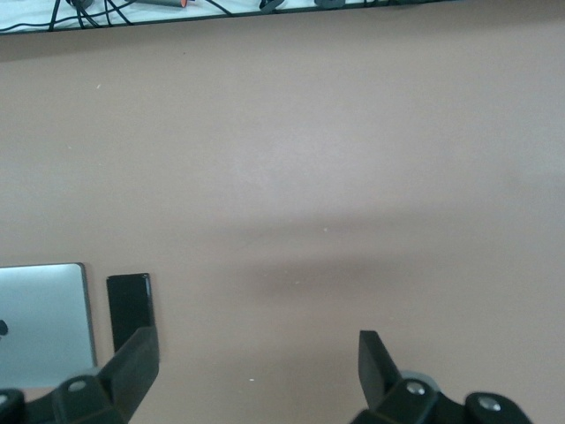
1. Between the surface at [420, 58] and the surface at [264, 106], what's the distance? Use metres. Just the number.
0.252
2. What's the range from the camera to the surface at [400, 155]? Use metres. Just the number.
0.535
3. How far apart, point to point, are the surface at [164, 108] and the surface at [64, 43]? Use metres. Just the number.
0.194
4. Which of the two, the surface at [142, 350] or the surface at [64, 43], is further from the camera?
surface at [64, 43]
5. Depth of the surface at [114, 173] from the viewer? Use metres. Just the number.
0.560
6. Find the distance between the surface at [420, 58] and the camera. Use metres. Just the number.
0.522
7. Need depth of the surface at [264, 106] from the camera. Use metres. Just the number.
0.539
